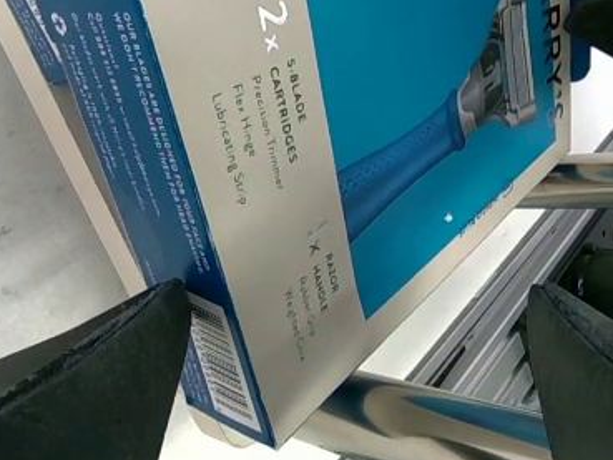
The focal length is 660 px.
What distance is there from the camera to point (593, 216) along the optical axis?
541mm

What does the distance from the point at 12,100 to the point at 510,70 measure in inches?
6.73

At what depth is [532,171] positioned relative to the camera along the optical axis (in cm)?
23.6

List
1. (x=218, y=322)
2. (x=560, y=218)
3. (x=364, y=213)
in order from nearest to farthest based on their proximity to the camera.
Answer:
(x=218, y=322) → (x=364, y=213) → (x=560, y=218)

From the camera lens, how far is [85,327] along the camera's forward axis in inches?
4.57

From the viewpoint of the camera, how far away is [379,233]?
0.573 ft

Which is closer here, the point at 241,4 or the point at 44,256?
the point at 241,4

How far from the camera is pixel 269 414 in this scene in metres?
0.156

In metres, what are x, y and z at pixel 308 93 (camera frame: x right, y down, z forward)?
(0.001, -0.030, 0.145)

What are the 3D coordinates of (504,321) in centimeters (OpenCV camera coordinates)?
(14.4, 6.7, 46.4)

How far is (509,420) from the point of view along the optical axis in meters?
0.147

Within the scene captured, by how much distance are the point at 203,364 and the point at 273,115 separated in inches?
2.49

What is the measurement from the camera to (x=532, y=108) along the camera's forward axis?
228 millimetres

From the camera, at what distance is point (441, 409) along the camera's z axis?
159mm

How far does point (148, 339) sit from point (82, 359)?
26 mm

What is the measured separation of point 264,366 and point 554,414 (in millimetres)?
64

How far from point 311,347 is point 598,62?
513 mm

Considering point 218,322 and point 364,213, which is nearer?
point 218,322

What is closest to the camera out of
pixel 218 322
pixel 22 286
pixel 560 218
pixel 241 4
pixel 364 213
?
pixel 241 4

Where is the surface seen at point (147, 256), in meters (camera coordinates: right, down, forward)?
(-0.036, 0.006, 0.154)

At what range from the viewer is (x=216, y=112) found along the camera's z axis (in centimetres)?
12.8

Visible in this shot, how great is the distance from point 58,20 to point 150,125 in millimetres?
28

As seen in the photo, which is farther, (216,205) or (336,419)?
(336,419)
